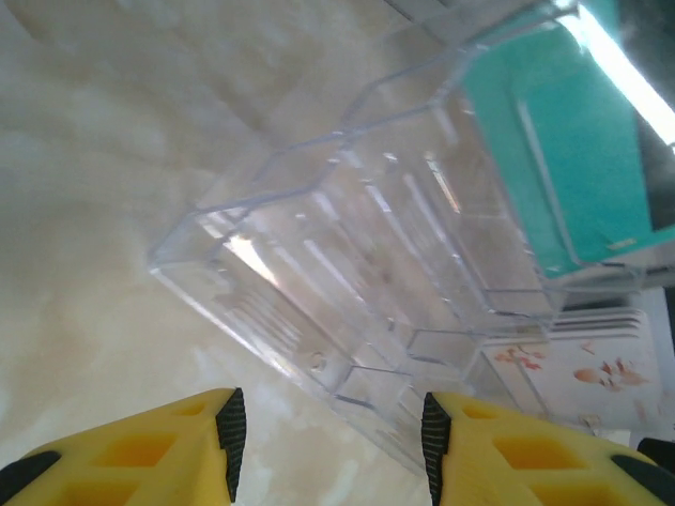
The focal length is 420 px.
Which one is more in the foreground, the surface at (124, 400) or the tray located at (349, 276)? Use a full sentence.
Answer: Checking the surface at (124, 400) against the tray located at (349, 276), the one with less depth is the surface at (124, 400).
Where along the depth axis is the surface at (168, 203), counting from the camera? Tell me briefly.
Answer: The surface at (168, 203) sits 5.0 in from the camera.
Tell me how far into the scene the surface at (135, 65) sits, measured from the camera. Use a full sentence.
Answer: From the lens, the surface at (135, 65) is about 4.6 in away.
Give the depth of the surface at (35, 441) relative to the camera. Use a full sentence.
Answer: The surface at (35, 441) has a depth from the camera of 4.2 in.
Camera distance of the surface at (104, 155)? Use a full sentence.
Answer: The range from the camera to the surface at (104, 155) is 4.5 in.
What is the true 3D distance from the tray located at (349, 276) to the surface at (139, 313)? Use a full sentence.
Answer: distance from the tray located at (349, 276) to the surface at (139, 313) is roughly 3.4 in
Tell me the distance from the viewpoint to the surface at (134, 26). Use a full sentence.
Answer: In camera coordinates, the surface at (134, 26) has a depth of 4.6 in.
